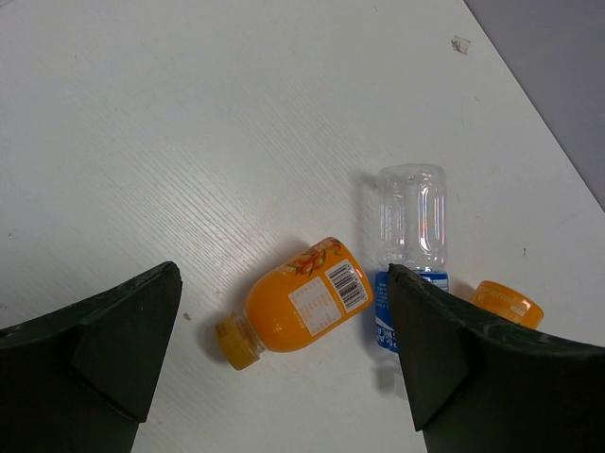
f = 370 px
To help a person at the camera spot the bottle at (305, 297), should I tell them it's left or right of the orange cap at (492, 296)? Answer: left
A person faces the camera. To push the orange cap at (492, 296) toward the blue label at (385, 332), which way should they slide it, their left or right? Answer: right
